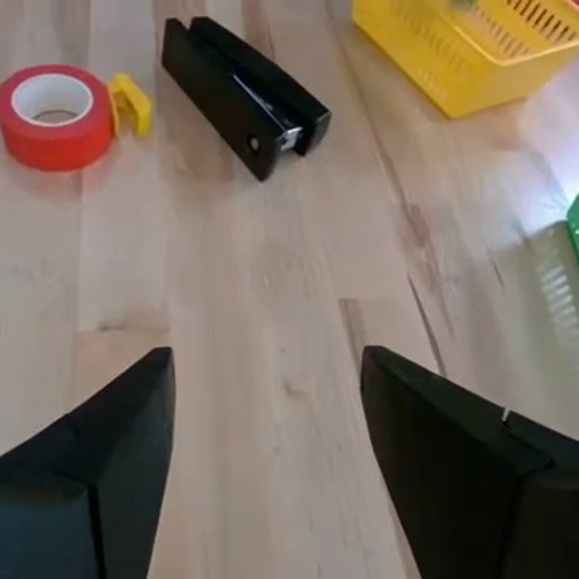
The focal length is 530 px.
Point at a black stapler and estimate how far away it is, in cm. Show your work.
Pixel: (267, 114)
Endpoints: (206, 118), (266, 58)
Apparent span = √((266 − 206)² + (118 − 58)²) = 85 px
True span ≈ 5.2 cm
Distance from the camera = focal length × true span / apparent span = 530 × 5.2 / 85 = 32.4 cm
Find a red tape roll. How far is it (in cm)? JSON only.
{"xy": [63, 145], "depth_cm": 27.6}
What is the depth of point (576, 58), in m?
0.43
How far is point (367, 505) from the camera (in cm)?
22.1
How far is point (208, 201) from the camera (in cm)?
29.4
